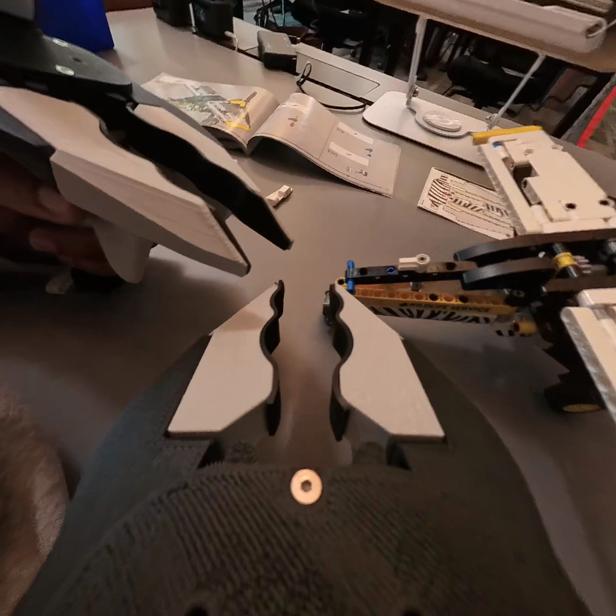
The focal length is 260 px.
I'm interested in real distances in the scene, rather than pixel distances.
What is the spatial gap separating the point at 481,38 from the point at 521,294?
2.232 metres

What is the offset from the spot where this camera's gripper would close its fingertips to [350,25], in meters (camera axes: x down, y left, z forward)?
(-1.630, -0.246, 1.354)

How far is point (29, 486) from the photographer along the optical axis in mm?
125

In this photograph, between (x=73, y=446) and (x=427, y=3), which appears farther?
(x=427, y=3)

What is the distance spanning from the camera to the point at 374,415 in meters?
0.067

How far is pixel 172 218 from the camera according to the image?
84mm

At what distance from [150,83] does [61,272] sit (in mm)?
331

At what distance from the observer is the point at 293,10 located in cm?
154.7

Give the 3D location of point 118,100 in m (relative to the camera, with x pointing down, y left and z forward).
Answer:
(-0.095, 0.087, 0.118)

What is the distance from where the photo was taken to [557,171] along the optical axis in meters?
0.171

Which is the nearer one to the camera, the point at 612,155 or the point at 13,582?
the point at 13,582

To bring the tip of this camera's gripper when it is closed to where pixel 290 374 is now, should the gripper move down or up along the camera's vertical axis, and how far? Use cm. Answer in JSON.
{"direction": "down", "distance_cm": 5.9}

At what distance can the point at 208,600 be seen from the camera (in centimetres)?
3.8

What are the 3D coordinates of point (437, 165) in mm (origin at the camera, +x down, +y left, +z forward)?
(-195, -177, 354)

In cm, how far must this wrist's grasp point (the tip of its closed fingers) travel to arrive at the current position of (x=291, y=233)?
10.9

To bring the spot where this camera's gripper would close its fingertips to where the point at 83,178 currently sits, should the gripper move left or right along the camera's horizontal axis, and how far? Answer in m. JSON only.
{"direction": "left", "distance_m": 0.068}

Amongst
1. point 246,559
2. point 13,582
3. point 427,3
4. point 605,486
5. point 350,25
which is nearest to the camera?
point 246,559

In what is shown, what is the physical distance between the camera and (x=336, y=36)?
62.32 inches

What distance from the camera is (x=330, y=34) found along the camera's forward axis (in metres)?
1.544

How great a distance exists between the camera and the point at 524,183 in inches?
6.96

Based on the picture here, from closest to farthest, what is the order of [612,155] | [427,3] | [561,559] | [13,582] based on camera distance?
[13,582]
[561,559]
[427,3]
[612,155]

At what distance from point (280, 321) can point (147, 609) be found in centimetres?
16.0

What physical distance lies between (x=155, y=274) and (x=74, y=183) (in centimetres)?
13.0

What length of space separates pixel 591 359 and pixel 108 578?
166 mm

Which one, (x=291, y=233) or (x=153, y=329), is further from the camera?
(x=291, y=233)

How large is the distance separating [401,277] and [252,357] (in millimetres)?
104

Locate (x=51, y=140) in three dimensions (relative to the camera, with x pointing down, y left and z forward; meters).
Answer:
(-0.051, 0.078, 0.079)
